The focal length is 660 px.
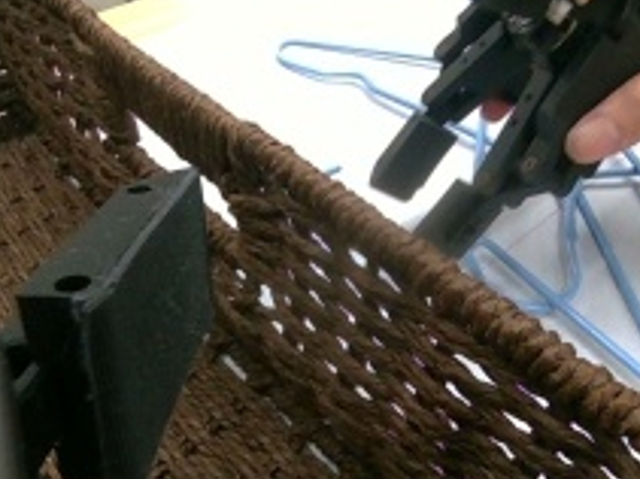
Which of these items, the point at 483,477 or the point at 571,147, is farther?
the point at 571,147

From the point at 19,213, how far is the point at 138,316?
0.276 meters

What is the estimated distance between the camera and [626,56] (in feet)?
0.700

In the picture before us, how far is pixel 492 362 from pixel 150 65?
14.9 centimetres

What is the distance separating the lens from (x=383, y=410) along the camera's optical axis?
178mm

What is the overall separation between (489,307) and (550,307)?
163mm

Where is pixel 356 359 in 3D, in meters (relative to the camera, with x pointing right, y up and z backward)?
(0.010, -0.033, -0.182)

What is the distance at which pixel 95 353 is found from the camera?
77 millimetres

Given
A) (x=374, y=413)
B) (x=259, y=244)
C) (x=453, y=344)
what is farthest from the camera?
(x=259, y=244)

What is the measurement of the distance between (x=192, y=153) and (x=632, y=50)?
0.488 ft

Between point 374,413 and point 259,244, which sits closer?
point 374,413

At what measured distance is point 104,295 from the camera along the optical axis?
77 millimetres

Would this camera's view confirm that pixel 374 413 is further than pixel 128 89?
No

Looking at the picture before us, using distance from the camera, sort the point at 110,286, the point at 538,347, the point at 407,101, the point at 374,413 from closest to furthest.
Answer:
the point at 110,286, the point at 538,347, the point at 374,413, the point at 407,101

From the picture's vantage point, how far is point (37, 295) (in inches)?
3.01

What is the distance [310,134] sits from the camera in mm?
378

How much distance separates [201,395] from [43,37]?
162 millimetres

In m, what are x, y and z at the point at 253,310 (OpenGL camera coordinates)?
(-0.022, -0.024, -0.223)

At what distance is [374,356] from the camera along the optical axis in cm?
17.3

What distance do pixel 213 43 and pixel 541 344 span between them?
15.15 inches

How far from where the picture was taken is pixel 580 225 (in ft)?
1.032

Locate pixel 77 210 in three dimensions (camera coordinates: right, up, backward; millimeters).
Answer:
(-115, 13, -331)

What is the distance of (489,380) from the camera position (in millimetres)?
138
